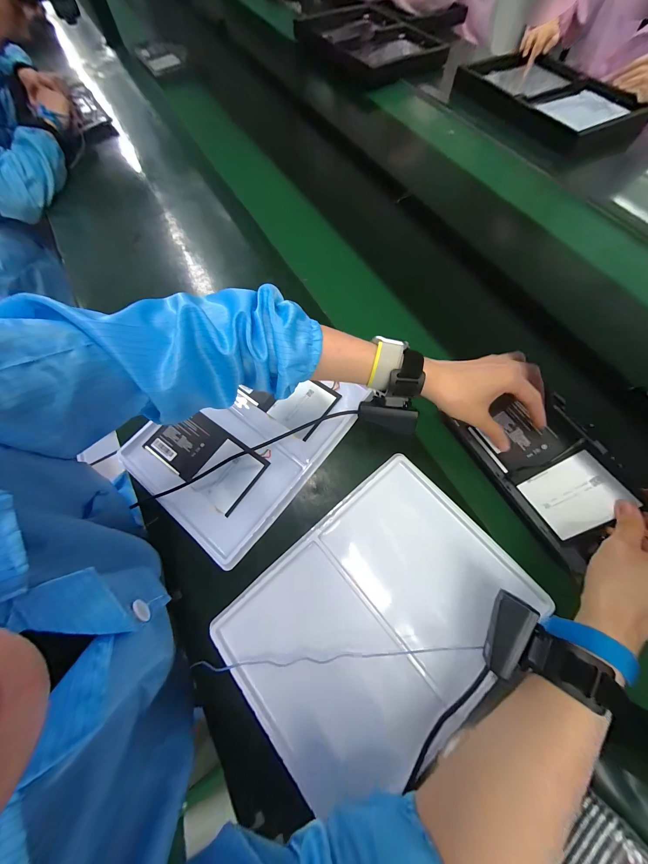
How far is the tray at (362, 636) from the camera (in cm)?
32.8
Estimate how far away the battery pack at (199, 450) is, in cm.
40.7
